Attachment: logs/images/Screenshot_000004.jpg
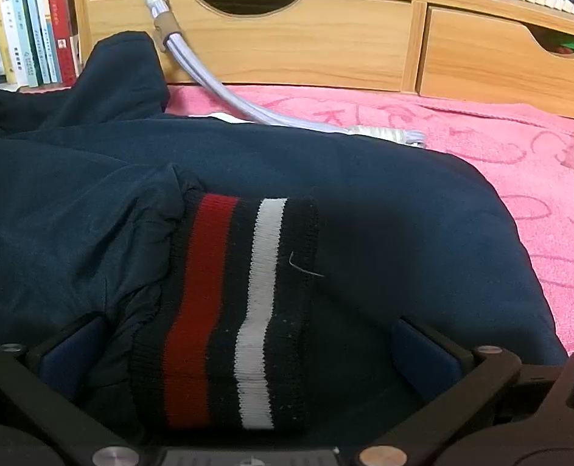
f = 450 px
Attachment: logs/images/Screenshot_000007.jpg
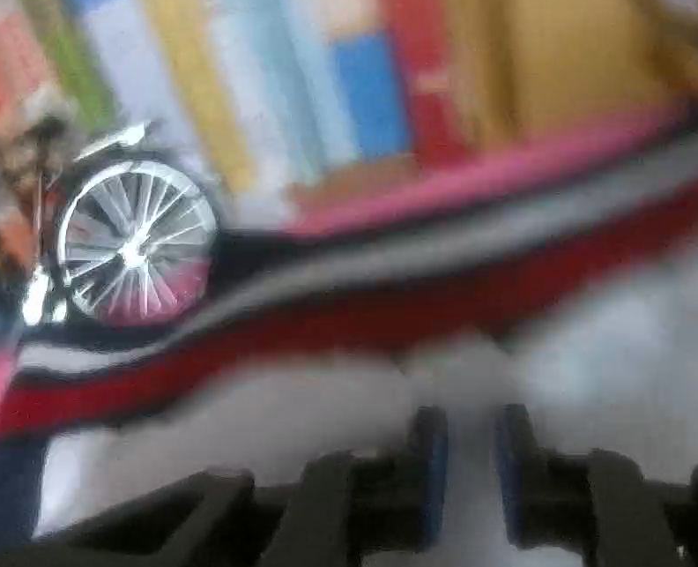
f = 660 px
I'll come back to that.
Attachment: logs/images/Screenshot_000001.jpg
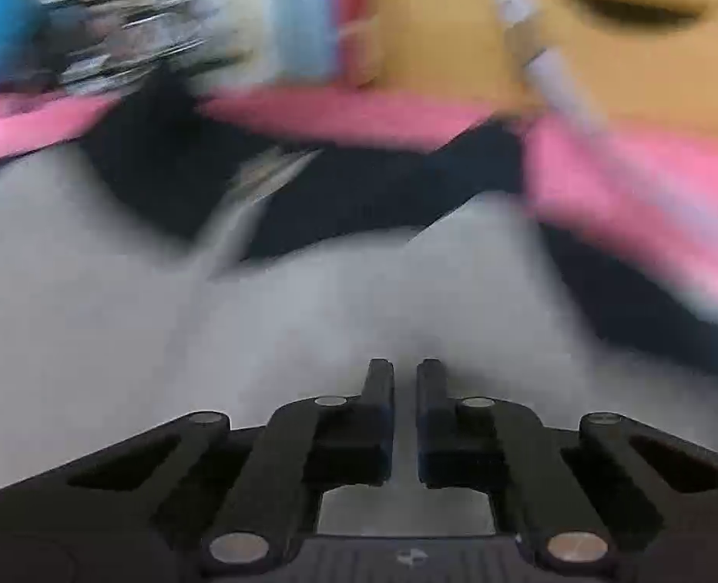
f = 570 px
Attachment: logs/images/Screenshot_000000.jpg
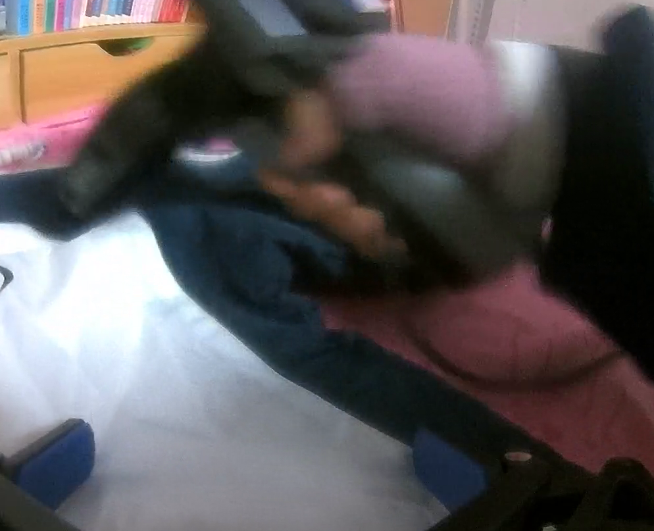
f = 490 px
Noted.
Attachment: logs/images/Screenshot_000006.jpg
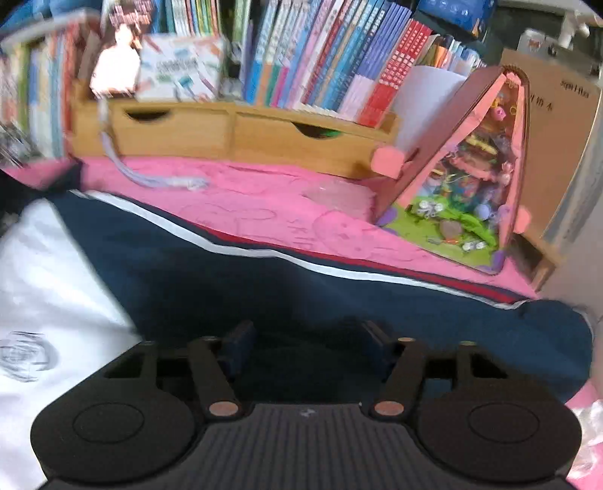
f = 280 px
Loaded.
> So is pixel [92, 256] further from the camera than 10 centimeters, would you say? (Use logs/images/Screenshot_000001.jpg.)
yes
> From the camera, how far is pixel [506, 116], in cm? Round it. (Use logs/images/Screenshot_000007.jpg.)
about 26 centimeters
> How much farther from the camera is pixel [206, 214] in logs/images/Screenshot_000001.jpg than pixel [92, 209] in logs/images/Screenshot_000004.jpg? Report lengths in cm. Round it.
7 centimeters
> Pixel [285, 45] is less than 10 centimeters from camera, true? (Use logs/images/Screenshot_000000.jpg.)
no
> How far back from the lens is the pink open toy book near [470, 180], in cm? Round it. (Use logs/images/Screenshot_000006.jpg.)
about 30 centimeters
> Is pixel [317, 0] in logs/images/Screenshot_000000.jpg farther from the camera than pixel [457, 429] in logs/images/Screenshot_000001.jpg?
yes
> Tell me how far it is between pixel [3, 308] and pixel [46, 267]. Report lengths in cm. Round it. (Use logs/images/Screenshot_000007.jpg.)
about 3 centimeters
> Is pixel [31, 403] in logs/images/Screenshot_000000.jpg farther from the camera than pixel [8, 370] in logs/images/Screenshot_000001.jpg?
no
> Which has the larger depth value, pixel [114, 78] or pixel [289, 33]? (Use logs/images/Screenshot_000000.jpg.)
pixel [114, 78]
